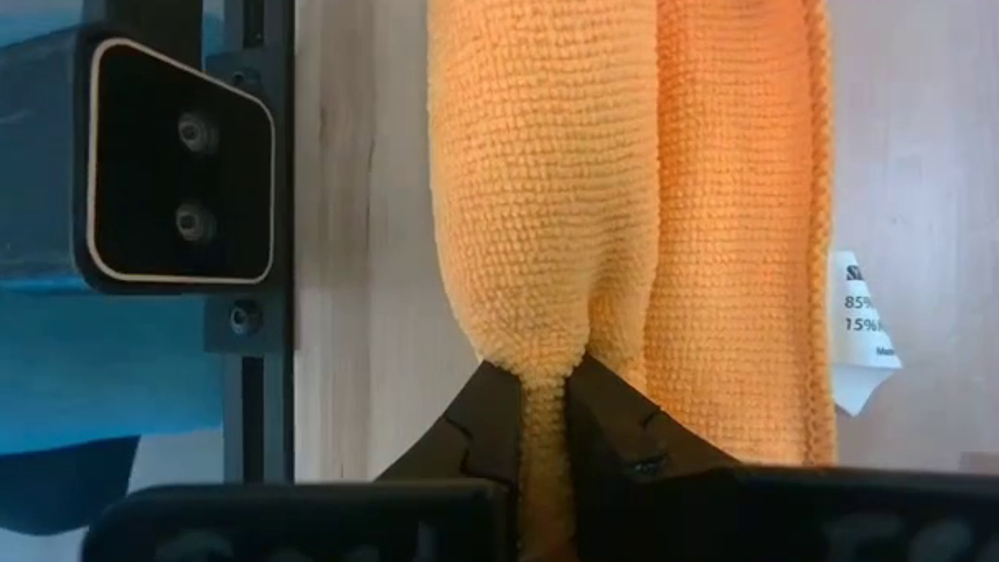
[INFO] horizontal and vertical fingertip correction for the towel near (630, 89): right 0.6 inches / up 2.1 inches
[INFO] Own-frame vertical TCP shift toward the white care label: up
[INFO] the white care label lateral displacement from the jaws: right 2.1 inches
